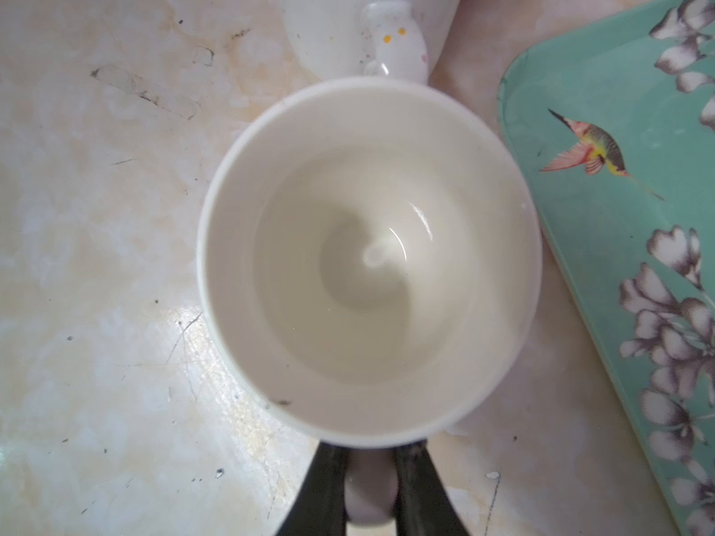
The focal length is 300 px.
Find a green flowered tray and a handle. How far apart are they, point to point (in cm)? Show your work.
Green flowered tray: at (637, 105), depth ≈ 19.6 cm
Handle: at (393, 30), depth ≈ 10.1 cm
Difference across the image ≈ 16.8 cm
Depth difference = 19.6 - 10.1 = 9.5 cm
Total distance = sqrt(difference across the image^2 + depth difference^2) = sqrt(16.8^2 + 9.5^2) = 19.3 cm
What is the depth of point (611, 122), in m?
0.194
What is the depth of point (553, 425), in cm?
16.6
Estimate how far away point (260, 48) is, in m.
0.195
